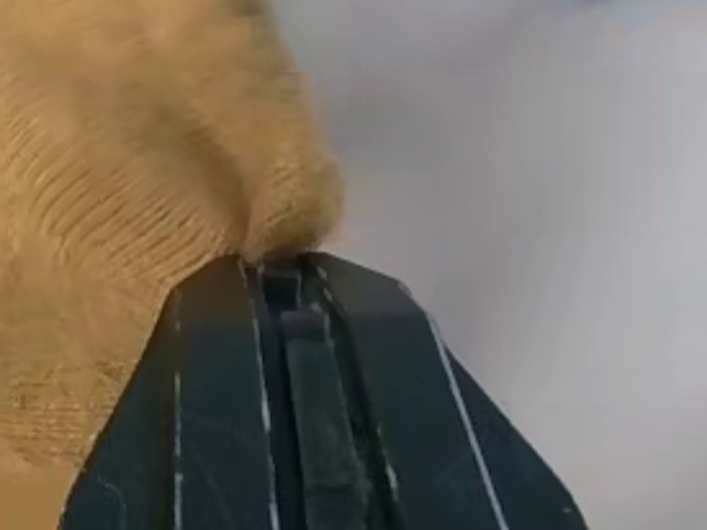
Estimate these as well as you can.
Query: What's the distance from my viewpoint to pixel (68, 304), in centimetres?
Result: 10.1cm
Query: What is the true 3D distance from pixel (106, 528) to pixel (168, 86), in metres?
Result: 0.058m
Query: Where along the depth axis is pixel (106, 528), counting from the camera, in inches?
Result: 2.4in
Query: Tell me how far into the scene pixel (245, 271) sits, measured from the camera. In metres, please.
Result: 0.088m
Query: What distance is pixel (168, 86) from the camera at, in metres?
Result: 0.106m
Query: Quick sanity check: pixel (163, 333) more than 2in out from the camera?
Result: yes
